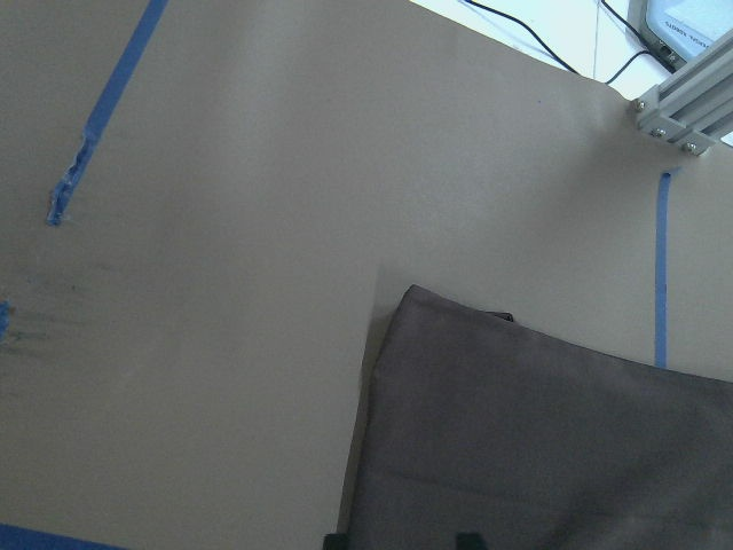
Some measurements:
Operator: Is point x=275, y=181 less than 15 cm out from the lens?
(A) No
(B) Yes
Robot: (A) No
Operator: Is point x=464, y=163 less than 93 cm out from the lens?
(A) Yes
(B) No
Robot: (A) Yes
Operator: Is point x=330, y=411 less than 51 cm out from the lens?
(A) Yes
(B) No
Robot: (A) Yes
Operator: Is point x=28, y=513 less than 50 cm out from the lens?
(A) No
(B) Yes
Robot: (B) Yes
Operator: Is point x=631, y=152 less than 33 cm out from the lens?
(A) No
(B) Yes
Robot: (A) No
